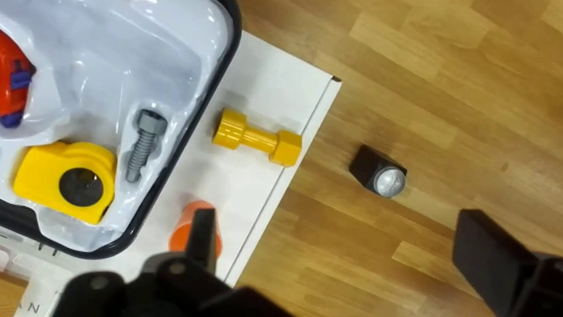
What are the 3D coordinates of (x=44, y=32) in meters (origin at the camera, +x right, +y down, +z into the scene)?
(-0.155, -0.082, 0.281)

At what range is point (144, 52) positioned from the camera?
1.023ft

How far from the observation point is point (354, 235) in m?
0.539

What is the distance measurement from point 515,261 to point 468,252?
0.025 meters

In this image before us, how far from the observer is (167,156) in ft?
1.006

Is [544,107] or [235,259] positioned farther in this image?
[544,107]

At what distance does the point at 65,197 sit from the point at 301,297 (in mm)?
345

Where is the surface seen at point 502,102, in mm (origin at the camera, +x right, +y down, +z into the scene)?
(249, -63, 515)

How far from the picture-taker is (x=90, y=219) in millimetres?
312

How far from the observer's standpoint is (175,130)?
0.297 meters

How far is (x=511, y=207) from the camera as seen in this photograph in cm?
56.3

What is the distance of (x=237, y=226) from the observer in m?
0.386

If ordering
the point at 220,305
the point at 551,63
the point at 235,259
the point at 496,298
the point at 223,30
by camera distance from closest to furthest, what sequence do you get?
the point at 220,305, the point at 496,298, the point at 223,30, the point at 235,259, the point at 551,63

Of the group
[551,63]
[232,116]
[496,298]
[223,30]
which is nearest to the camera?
[496,298]

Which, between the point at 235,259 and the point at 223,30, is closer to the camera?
the point at 223,30

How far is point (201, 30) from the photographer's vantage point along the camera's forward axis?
27.5 centimetres

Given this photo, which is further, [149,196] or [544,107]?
[544,107]

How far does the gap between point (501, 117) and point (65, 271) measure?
19.19 inches

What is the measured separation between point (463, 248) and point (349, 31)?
34.4 centimetres

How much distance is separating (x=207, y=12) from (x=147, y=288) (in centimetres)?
20.4

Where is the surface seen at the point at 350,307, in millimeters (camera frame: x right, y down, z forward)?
(89, 195, 575)

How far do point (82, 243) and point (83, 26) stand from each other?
158 mm

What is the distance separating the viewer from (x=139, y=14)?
27.3cm
